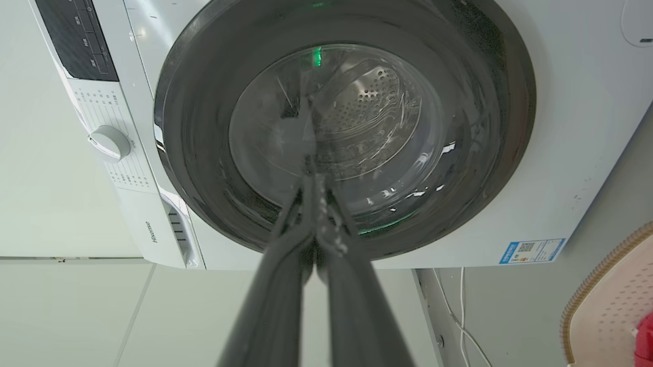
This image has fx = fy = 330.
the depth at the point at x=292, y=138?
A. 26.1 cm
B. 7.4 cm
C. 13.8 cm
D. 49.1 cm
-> D.
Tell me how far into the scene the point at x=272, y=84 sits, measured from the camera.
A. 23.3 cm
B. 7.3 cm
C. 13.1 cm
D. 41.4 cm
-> D.
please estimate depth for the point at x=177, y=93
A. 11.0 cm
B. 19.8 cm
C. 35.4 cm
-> C.
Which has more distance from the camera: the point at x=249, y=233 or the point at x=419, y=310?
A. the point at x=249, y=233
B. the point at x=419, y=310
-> B.
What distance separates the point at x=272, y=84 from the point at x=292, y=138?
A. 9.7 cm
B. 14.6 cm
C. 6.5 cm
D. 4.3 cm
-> A.
